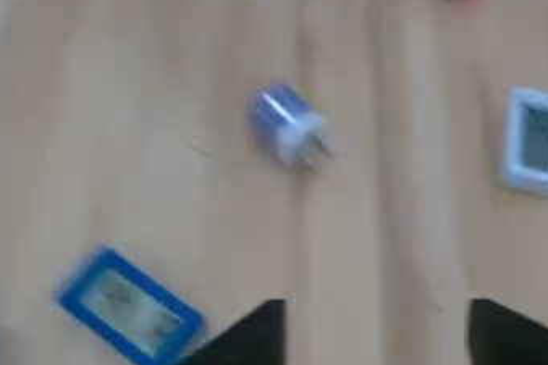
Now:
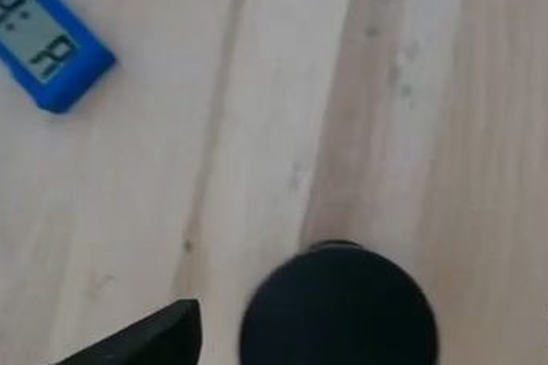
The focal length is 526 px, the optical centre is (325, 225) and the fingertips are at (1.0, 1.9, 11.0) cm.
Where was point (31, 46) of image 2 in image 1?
[135, 324]
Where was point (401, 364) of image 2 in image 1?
out of view
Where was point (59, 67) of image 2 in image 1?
[164, 338]
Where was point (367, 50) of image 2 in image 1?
[405, 284]
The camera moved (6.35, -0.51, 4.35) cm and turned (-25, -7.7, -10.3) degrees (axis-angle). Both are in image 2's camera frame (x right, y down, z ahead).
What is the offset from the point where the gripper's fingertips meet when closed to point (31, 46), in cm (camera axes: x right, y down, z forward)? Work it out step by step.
Match in image 1: (135, 324)
Lens distortion: small
Without the rotation = (135, 324) rotated by (25, 7.7, 10.3) degrees = (215, 63)
Shift in x = 215 − 31 = 184 px
Pixels from centre = 215 − 325 = -110 px
Depth = (focal length × move right − pixels from centre × move ahead) ÷ shift = (526 × 6.35 − (-110) × 4.35) ÷ 184 = (3340.1 − (-478.5)) ÷ 184 = 3818.6 ÷ 184 = 20.8 cm
Right of the camera ≈ -11.8 cm
Down from the camera ≈ -7.2 cm
From the fingertips = (right, down, depth) − fingertips = (-11.8, -7.2, 20.8) − (1.0, 1.9, 11.0) = (-12.8, -9.1, 9.8) cm
Between the fingers? no
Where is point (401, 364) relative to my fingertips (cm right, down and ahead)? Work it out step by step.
Match in image 1: out of view, so can't triangulate
Depth by eye ≈ 15.5 cm
Right of the camera = (x − centre x) × depth ÷ focal length = (401 − 325) × 15.5 ÷ 526 = 2.2 cm
Down from the camera = (y − centre y) × depth ÷ focal length = (364 − 225) × 15.5 ÷ 526 = 4.1 cm
From the fingertips = (right, down, depth) − fingertips = (2.2, 4.1, 15.5) − (1.0, 1.9, 11.0) = (1.2, 2.2, 4.5) cm
Between the fingers? no
